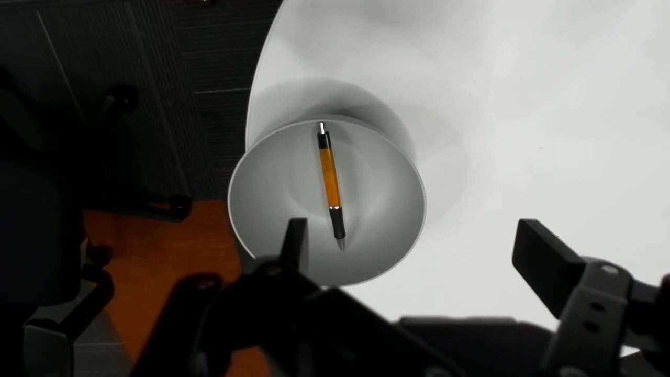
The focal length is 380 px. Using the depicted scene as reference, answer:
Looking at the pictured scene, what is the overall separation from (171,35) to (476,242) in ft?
3.175

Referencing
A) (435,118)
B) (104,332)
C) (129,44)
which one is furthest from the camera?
(104,332)

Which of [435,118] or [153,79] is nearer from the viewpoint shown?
[435,118]

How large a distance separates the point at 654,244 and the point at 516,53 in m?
0.274

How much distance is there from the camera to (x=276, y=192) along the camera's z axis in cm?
37.7

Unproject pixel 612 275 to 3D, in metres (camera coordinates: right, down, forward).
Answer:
(0.080, 0.025, 0.112)

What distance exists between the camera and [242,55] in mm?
1046

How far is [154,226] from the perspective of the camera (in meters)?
1.335

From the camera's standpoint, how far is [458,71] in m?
0.336

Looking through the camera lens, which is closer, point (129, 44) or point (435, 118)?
point (435, 118)

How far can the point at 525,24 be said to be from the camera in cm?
31.6

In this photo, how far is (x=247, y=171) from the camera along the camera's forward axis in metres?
0.331

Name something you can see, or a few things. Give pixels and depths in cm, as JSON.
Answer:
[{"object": "grey bowl", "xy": [384, 225], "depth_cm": 38.5}, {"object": "white counter", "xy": [513, 131], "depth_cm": 36.1}, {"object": "orange-barrelled pen", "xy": [330, 178], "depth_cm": 35.9}]

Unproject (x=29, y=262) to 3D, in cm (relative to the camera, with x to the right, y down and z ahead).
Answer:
(-69.5, 16.2, 86.7)

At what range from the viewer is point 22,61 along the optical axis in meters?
1.081

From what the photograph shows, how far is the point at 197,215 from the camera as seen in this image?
4.279ft

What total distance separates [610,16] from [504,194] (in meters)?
0.174

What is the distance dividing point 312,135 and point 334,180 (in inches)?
1.85
